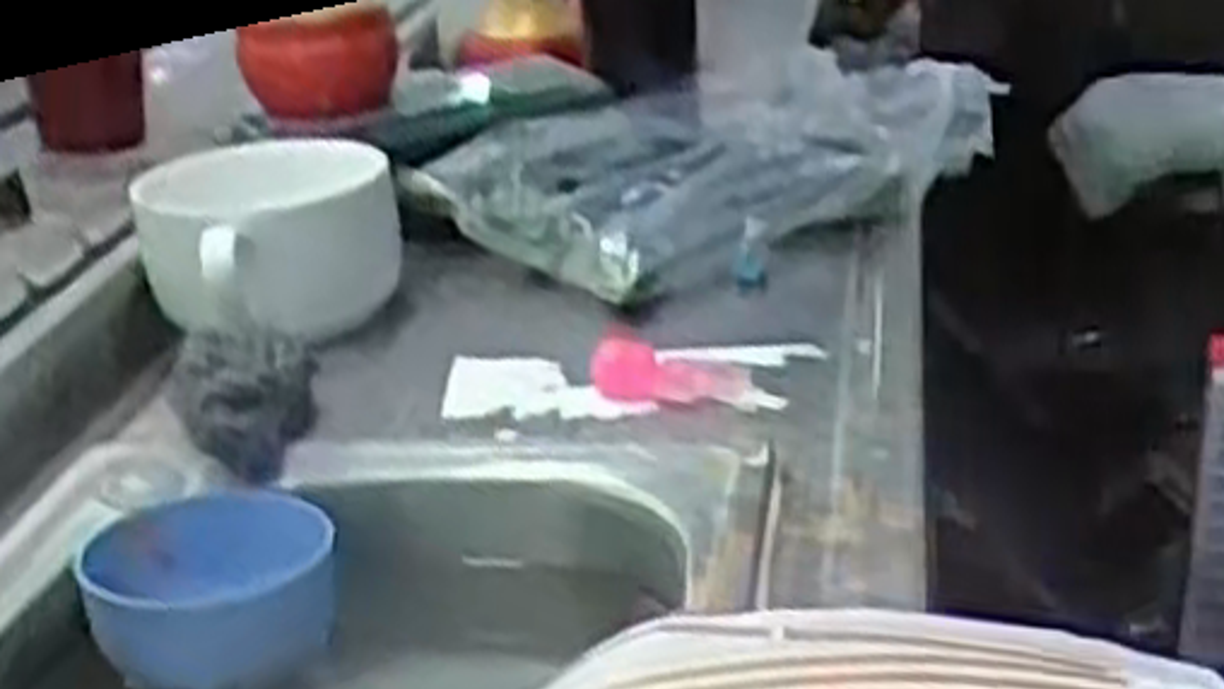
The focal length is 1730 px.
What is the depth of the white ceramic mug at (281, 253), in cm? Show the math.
Opposite edges: (136, 240), (402, 240)
Physical size ≈ 14.9 cm
Size in the image = 402 − 136 = 266 px
Distance = focal length × physical size ÷ size in the image = 1730 × 14.9 ÷ 266 = 96.9 cm
